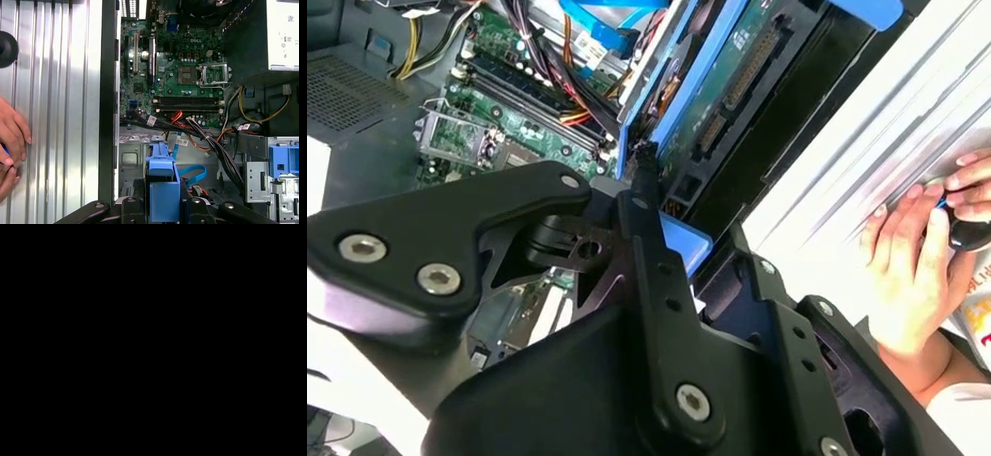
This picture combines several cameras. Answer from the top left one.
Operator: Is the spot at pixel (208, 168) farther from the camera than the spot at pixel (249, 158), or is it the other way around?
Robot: The spot at pixel (208, 168)
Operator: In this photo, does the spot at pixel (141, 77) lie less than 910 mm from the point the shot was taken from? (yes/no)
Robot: Yes
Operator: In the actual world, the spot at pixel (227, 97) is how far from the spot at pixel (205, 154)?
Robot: 143 mm
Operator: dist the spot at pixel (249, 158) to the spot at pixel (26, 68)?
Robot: 502 mm
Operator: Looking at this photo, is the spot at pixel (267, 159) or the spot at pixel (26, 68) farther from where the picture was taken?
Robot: The spot at pixel (26, 68)
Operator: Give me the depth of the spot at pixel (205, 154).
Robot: 433 mm
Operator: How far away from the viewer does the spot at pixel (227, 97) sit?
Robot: 437 mm
